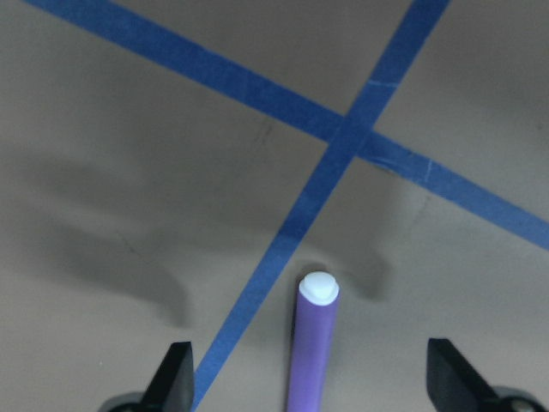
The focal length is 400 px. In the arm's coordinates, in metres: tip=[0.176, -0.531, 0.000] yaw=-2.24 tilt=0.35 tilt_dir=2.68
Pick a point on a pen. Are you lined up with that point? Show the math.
Pen: pixel (310, 342)
Spot straight below the gripper: (307, 346)
Error right in the image ≈ 0.002 m
Error up in the image ≈ 0.001 m
Image right, in the arm's axes = (cos(yaw), sin(yaw)) = (cos(-2.24), sin(-2.24)) = (-0.620, -0.784)
Image up, in the arm's axes = (-sin(yaw), cos(yaw)) = (0.784, -0.620)
Move = error right × image right + error up × image up = 0.002 × (-0.620, -0.784) + 0.001 × (0.784, -0.620) = (0.000, -0.002) m
New position = tip + move = (0.176, -0.531) + (0.000, -0.002) = (0.176, -0.533) m
Length of the move = √(0.000² + (-0.002)²) = 0.002 m
Lined up (within 0.02 m)? 0.002 < 0.02, so yes
